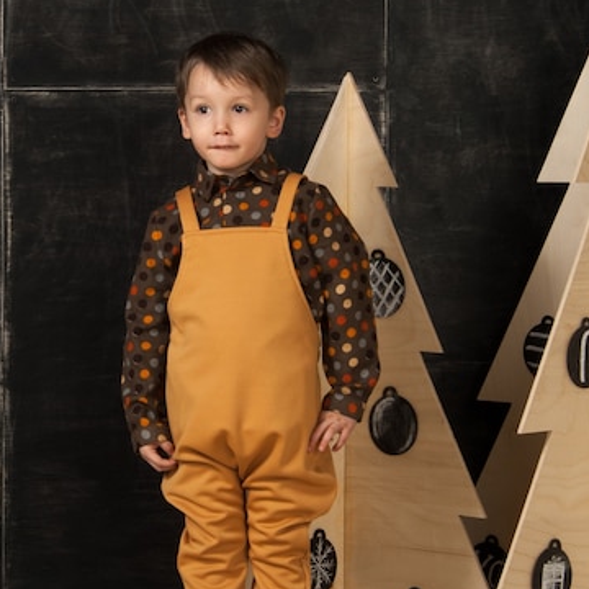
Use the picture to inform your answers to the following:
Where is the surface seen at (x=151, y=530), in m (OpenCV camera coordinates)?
(-0.29, 0.49, 2.97)

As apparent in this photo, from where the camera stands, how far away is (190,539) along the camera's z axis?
235 centimetres

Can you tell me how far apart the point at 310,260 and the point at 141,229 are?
722mm

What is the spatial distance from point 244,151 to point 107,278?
74 cm

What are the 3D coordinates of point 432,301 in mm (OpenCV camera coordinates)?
(282, 15, 2983)

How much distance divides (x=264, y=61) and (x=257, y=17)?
68 cm

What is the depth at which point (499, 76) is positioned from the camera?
2971 millimetres

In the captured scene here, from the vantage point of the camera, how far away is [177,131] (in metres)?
2.93

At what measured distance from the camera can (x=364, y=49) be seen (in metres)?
2.96

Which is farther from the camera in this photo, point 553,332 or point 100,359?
point 100,359

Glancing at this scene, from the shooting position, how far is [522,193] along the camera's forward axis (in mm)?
2990

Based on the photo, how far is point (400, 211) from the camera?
297 cm

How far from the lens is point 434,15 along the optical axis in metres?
2.96

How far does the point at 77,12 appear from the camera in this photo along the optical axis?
115 inches

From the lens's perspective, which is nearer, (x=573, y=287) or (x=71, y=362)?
(x=573, y=287)

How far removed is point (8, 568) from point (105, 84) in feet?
3.30

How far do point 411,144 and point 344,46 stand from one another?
0.24 m

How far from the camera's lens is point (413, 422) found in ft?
8.54

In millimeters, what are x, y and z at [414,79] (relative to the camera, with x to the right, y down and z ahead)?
(244, -437, 2964)

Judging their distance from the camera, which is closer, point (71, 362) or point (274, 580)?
point (274, 580)

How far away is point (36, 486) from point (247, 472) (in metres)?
0.77
